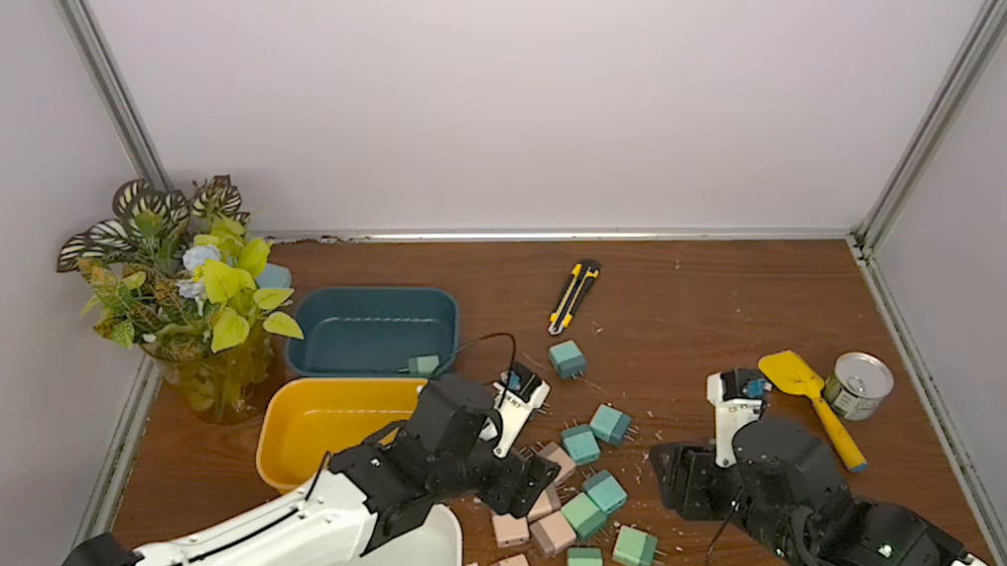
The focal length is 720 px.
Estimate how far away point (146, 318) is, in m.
0.89
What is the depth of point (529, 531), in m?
0.88
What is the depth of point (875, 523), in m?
0.54
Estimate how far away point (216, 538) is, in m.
0.50
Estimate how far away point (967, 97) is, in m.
1.00
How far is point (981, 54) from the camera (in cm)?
95.9
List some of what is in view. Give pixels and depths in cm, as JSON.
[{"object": "yellow black utility knife", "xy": [582, 276], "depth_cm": 115.6}, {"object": "teal plug", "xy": [568, 358], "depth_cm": 104.1}, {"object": "teal storage bin", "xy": [343, 330], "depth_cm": 110.5}, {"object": "potted green plant", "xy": [190, 285], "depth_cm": 82.6}, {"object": "silver tin can", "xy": [859, 380], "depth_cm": 97.5}]
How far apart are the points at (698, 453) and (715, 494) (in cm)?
4.0
